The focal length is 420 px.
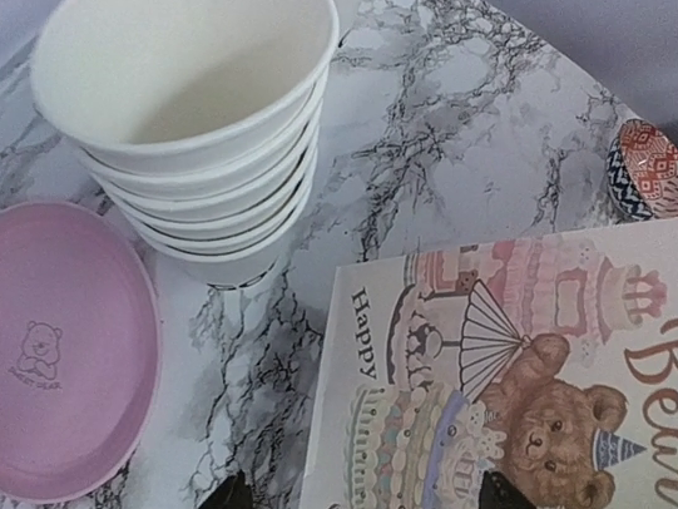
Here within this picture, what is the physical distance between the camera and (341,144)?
32.5 cm

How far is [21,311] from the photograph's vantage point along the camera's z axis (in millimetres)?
239

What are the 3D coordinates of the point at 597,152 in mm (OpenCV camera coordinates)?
(268, -111, 378)

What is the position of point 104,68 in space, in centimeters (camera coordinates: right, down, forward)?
(-7.9, -6.3, 11.8)

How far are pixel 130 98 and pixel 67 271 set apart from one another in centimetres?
17.3

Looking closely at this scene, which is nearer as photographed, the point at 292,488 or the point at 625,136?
the point at 292,488

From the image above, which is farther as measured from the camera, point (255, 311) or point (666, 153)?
point (666, 153)

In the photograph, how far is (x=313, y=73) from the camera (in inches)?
3.88

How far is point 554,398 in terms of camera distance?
12.7 cm

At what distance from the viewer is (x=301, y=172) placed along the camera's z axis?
0.15m

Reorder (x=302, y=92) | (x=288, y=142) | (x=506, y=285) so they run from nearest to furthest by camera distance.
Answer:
(x=302, y=92) → (x=288, y=142) → (x=506, y=285)

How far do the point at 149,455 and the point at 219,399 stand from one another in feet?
0.20

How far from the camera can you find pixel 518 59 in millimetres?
400

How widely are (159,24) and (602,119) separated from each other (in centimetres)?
45.5

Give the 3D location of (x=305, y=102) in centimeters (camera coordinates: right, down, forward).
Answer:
(-0.9, -4.1, 11.0)

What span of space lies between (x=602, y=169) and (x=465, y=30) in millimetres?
206

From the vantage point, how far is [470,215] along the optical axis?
324 millimetres

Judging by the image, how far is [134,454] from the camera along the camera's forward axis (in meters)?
0.23

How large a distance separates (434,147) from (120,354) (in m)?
0.28

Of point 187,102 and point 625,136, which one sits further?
point 625,136

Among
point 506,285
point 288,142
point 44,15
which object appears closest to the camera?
point 288,142

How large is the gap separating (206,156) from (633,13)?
1.823 feet

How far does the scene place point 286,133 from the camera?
0.11m
